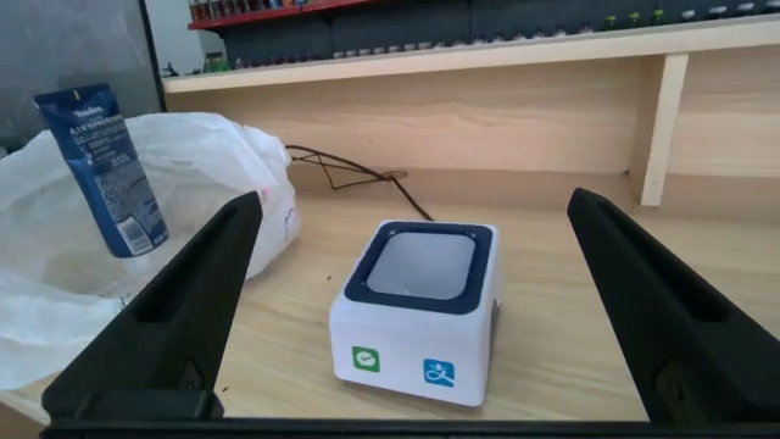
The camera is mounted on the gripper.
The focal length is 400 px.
Which side edge of the image is the bag at [50, 281] close to, right or left?
=> left
If you ran a tape measure from the lens to each object, which of the packet at [105, 165] or the scanner would give the smaller reading?
=> the scanner
In a frame centered on the packet at [105, 165] with image x pointing right, is the x coordinate of the scanner negative or positive?
=> positive
Want the packet at [105, 165] farther from the image centre? Push it from which side, left or right?
=> right
In a top-to-bottom list of what's in the photo, would the packet at [105, 165] be placed after the scanner?
=> no
If pixel size alone were used to judge real size, would that method overestimate or underestimate the scanner relative to the packet at [105, 165]?
=> overestimate
